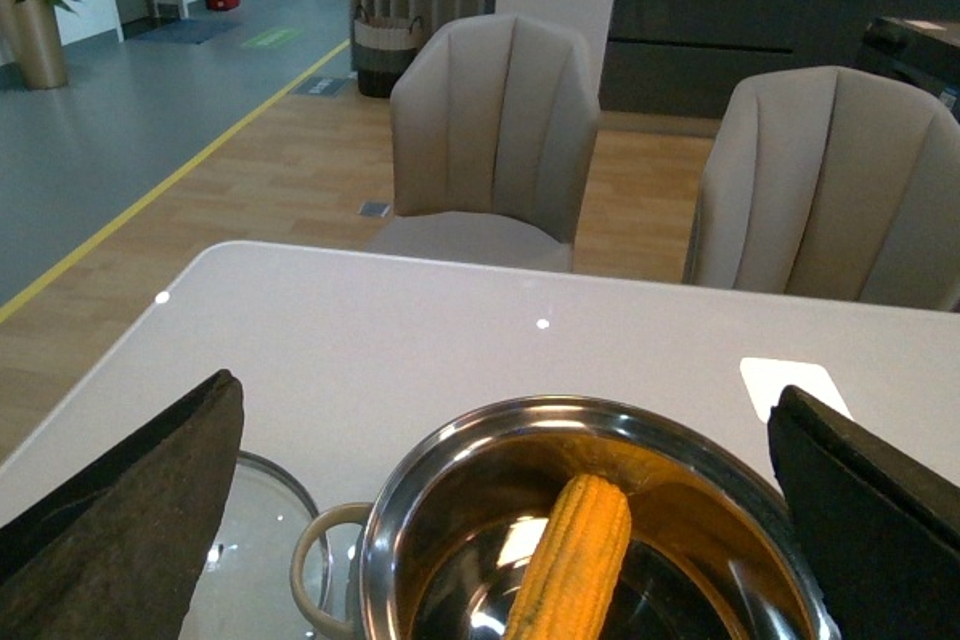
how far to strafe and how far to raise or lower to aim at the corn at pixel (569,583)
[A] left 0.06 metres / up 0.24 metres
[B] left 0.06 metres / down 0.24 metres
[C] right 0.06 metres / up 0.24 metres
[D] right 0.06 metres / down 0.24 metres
[D]
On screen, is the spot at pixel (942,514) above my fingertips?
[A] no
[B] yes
[A]
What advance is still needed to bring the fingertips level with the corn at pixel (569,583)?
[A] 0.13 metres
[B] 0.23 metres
[A]
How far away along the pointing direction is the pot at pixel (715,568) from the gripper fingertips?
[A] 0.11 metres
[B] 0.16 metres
[B]
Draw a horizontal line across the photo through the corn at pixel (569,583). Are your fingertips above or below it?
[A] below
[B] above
[B]
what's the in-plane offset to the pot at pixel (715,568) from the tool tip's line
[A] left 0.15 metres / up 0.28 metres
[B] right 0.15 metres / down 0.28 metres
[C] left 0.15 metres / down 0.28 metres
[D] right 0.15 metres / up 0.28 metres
[B]
